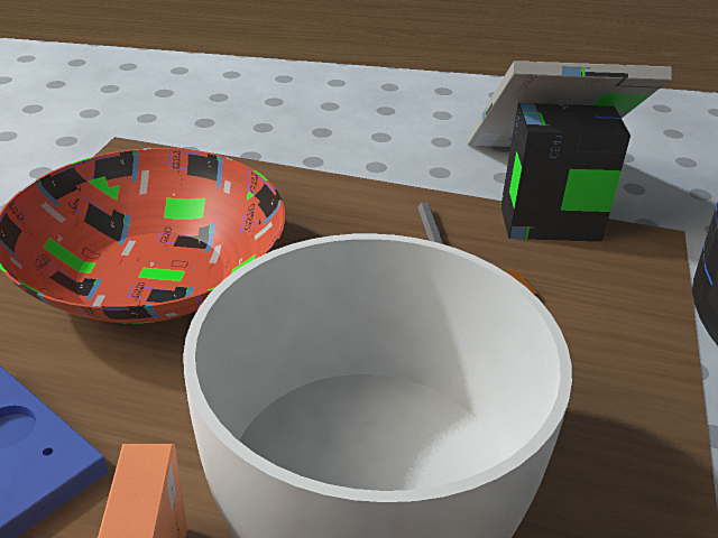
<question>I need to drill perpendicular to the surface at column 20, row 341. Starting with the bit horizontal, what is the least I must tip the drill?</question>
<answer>90°</answer>
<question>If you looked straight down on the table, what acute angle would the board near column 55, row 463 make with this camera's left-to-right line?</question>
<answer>40°</answer>
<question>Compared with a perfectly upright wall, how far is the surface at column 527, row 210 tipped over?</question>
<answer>0°</answer>
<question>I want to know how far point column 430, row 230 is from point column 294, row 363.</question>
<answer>6 inches</answer>
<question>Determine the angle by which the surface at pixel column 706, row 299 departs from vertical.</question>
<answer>3°</answer>
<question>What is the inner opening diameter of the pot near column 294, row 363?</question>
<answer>5 inches</answer>
